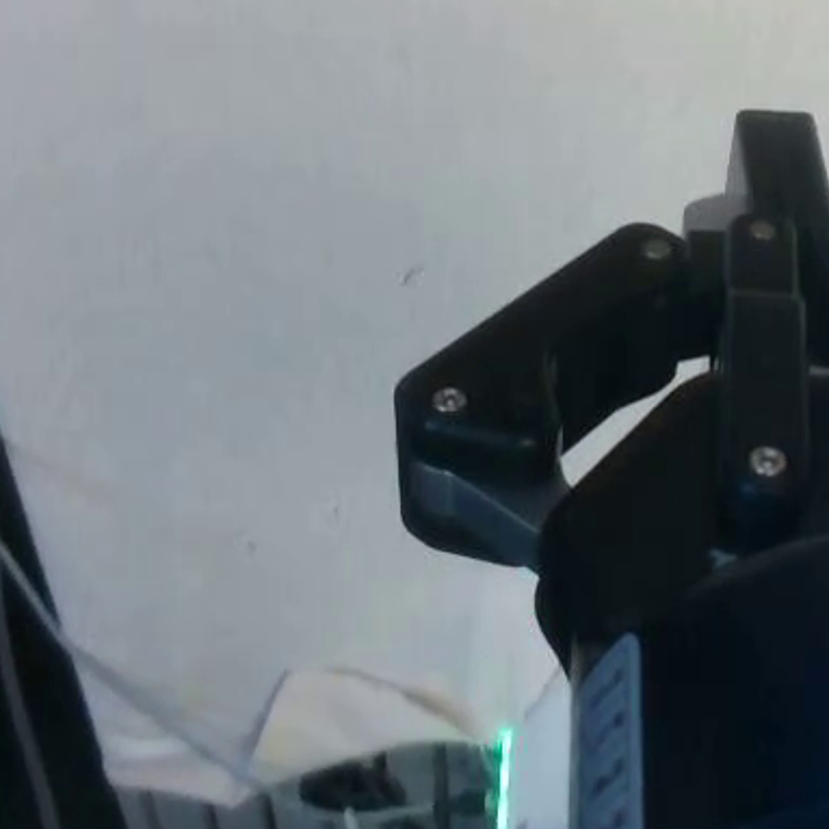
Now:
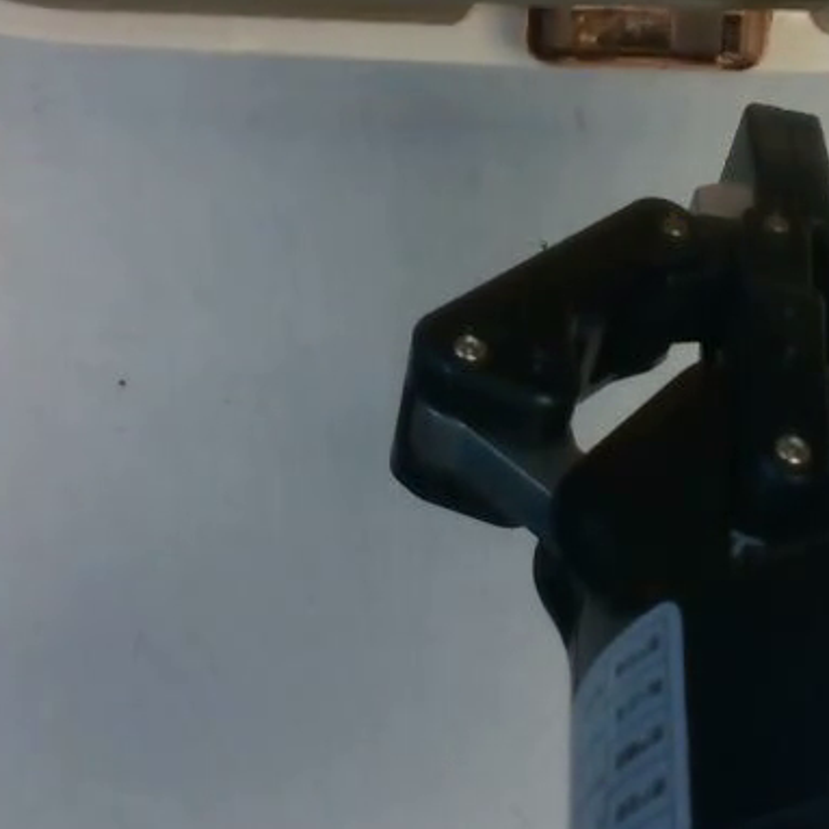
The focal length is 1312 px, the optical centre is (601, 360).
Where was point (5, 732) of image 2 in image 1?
[147, 132]
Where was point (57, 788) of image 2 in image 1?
[191, 186]
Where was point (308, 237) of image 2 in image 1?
out of view
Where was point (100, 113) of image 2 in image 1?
out of view
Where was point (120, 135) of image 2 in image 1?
out of view
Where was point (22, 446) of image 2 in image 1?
out of view
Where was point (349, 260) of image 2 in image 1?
out of view
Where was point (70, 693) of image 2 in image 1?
[201, 98]
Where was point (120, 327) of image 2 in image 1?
out of view
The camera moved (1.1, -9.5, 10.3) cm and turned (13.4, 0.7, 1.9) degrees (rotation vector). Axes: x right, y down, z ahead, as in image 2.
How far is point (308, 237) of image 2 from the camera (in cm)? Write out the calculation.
In image 1: out of view, so can't triangulate
Depth by eye ≈ 41.5 cm
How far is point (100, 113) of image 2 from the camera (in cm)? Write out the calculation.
In image 1: out of view, so can't triangulate
Depth by eye ≈ 39.8 cm
